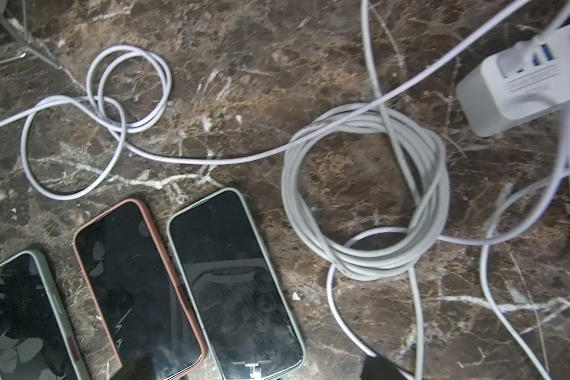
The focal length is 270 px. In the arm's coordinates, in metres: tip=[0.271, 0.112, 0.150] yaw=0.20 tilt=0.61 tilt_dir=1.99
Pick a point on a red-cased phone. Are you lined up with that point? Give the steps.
Red-cased phone: pixel (138, 294)
Where the gripper would land if lowered straight down: (280, 299)
Gap right in the picture ≈ -0.123 m
Gap up in the picture ≈ 0.001 m
Picture right, in the arm's axes = (cos(yaw), sin(yaw)) = (cos(0.20), sin(0.20)) = (0.980, 0.199)
Picture up, in the arm's axes = (-sin(yaw), cos(yaw)) = (-0.199, 0.980)
Move = gap right · picture right + gap up · picture up = -0.123 · (0.980, 0.199) + 0.001 · (-0.199, 0.980) = (-0.121, -0.023) m
Goal = tip + move = (0.271, 0.112) + (-0.121, -0.023) = (0.150, 0.089) m
Distance to move = √((-0.121)² + (-0.023)²) = 0.123 m
Lined up (within 0.02 m)? 0.123 ≥ 0.02, so no
